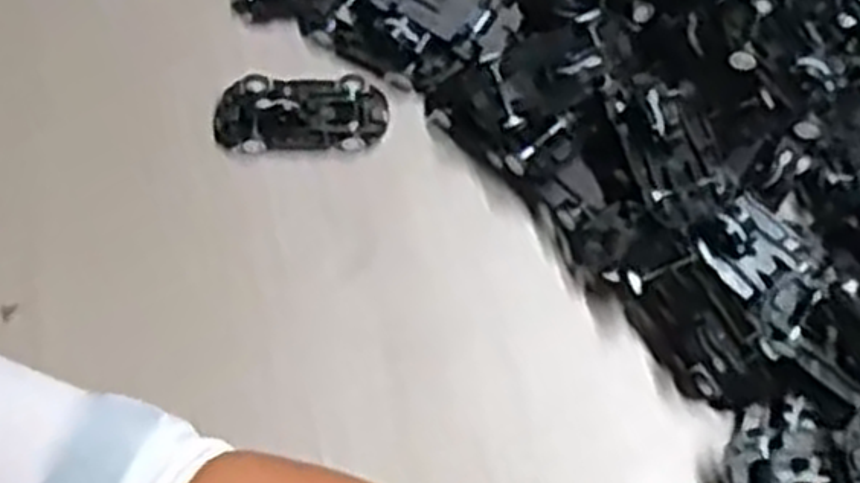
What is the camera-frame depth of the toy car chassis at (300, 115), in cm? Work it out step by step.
Edge pixels: (212, 116), (390, 114)
True size across the view ≈ 7.1 cm
Apparent size = √((390 − 212)² + (116 − 114)²) = 178 px
Focal length ≈ 1170 px
Distance = focal length × true size / apparent size = 1170 × 7.1 / 178 = 46.7 cm
